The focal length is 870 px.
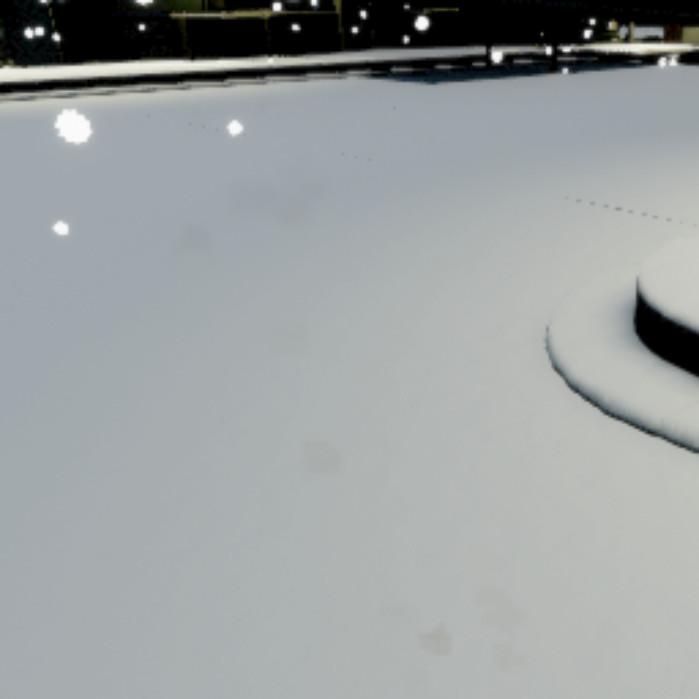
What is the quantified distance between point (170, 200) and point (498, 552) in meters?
5.86

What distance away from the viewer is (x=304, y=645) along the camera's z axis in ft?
6.86

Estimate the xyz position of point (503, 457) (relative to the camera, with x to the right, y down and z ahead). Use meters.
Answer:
(0.53, 0.37, 2.91)

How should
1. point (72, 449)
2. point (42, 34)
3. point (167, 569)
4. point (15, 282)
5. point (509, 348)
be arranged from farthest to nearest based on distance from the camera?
point (42, 34) → point (15, 282) → point (509, 348) → point (72, 449) → point (167, 569)

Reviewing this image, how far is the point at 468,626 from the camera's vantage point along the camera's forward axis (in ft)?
6.79

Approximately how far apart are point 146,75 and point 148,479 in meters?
16.5

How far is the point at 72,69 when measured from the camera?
2044cm

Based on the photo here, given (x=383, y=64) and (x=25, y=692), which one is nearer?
(x=25, y=692)

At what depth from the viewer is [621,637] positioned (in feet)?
6.37

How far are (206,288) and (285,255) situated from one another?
760mm

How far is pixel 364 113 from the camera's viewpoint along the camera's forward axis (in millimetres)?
13383

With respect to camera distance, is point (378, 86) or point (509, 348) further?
point (378, 86)

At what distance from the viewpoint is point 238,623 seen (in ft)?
7.25

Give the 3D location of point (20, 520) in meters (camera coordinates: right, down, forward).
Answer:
(-0.96, 0.54, 2.86)

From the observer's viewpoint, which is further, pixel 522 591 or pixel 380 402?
pixel 380 402

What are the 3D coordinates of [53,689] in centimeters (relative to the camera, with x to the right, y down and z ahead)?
(-65, 78, 207)

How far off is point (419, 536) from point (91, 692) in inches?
36.5

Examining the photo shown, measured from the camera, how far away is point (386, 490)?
2.78 meters

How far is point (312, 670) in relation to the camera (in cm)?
200

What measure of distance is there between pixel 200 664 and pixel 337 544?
0.56 m

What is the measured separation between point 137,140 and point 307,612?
32.6 ft

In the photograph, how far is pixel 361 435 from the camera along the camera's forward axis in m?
3.19

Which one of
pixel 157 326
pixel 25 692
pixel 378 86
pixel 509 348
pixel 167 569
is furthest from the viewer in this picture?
pixel 378 86
